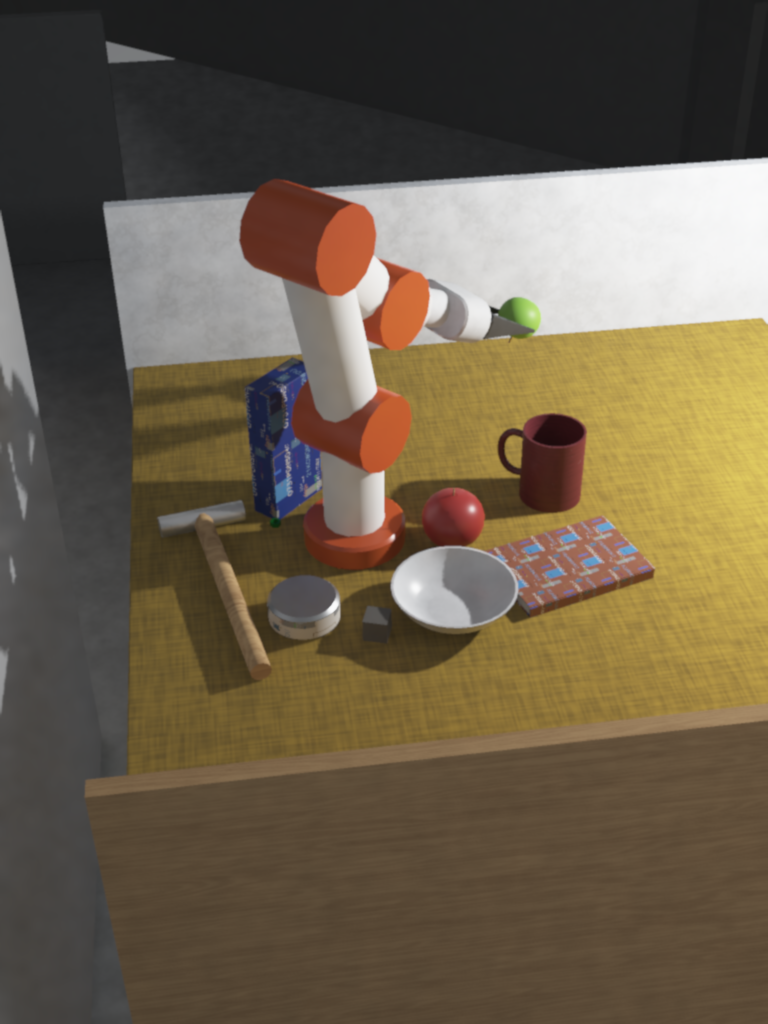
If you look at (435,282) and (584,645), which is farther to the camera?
(435,282)

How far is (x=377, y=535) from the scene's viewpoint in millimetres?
1664

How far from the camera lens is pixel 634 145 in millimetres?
4628

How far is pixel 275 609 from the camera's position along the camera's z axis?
1554mm

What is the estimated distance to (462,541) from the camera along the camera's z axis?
166.3cm

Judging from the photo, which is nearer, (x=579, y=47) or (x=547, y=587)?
(x=547, y=587)

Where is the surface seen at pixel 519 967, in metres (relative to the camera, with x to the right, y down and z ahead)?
(0.139, 0.467, 1.370)

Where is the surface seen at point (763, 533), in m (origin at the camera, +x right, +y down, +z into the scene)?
(0.488, 0.028, 1.717)

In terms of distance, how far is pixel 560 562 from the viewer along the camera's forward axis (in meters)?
1.649

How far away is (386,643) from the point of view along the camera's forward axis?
1556 millimetres

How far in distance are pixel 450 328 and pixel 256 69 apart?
414.2cm

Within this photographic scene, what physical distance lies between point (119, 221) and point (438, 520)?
0.679 m

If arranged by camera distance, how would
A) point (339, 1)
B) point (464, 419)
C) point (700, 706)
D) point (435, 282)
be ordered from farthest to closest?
1. point (339, 1)
2. point (464, 419)
3. point (435, 282)
4. point (700, 706)

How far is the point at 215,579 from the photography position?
1629 millimetres

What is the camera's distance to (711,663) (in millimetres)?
1524

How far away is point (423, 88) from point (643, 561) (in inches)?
148.71

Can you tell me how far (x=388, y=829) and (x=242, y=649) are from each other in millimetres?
377
